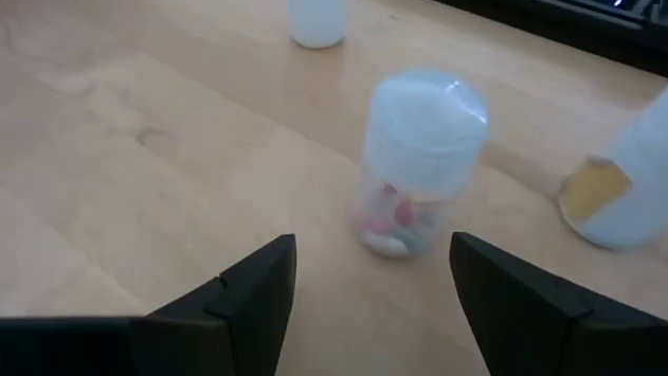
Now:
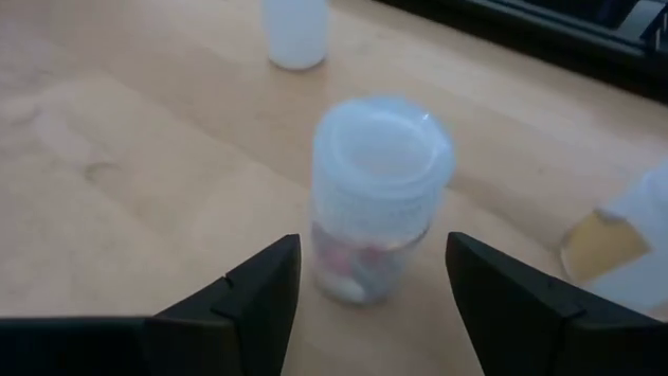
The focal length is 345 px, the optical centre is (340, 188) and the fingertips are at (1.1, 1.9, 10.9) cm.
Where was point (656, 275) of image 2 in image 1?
[639, 208]
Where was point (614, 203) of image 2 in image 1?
[603, 150]
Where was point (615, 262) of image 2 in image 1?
[604, 200]
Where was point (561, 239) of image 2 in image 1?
[558, 189]
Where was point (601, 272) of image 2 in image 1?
[593, 212]
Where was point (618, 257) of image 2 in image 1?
[607, 196]
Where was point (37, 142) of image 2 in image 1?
[93, 113]
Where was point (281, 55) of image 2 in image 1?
[304, 35]
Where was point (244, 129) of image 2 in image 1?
[273, 101]
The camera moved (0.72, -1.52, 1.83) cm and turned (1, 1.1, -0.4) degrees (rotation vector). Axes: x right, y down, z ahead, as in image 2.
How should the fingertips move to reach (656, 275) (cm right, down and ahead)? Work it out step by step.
In image 1: (639, 208)
Lens distortion: small
Without the rotation = (639, 208) rotated by (-1, -1.1, 0.4) degrees = (628, 216)
Shift in y = 216 - 275 = -59 px
Pixels from centre = 216 - 188 = 28 px
Depth = (focal length * move down - pixels from centre * move ahead) / shift = (345 * (-1.52) - 28 * 1.83) / (-59) = (-524.4 - 51.24) / (-59) = -575.64 / (-59) = 9.8 cm
Right of the camera = (x - centre x) * depth / focal length = (656 - 340) * 9.8 / 345 = 9.0 cm
Down from the camera = (y - centre y) * depth / focal length = (275 - 188) * 9.8 / 345 = 2.5 cm
Offset = (right, down, depth) - fingertips = (9.0, 2.5, 9.8) - (1.1, 1.9, 10.9) = (7.9, 0.6, -1.1) cm
Between the fingers? no
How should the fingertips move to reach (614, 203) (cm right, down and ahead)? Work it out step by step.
In image 1: (603, 150)
Lens distortion: small
Without the rotation = (603, 150) rotated by (-1, -1.1, 0.4) degrees = (592, 158)
Shift in y = 158 - 203 = -45 px
Pixels from centre = 158 - 188 = -30 px
Depth = (focal length * move down - pixels from centre * move ahead) / shift = (345 * (-1.52) - (-30) * 1.83) / (-45) = (-524.4 - (-54.9)) / (-45) = -469.5 / (-45) = 10.4 cm
Right of the camera = (x - centre x) * depth / focal length = (614 - 340) * 10.4 / 345 = 8.3 cm
Down from the camera = (y - centre y) * depth / focal length = (203 - 188) * 10.4 / 345 = 0.5 cm
Offset = (right, down, depth) - fingertips = (8.3, 0.5, 10.4) - (1.1, 1.9, 10.9) = (7.2, -1.4, -0.5) cm
Between the fingers? no
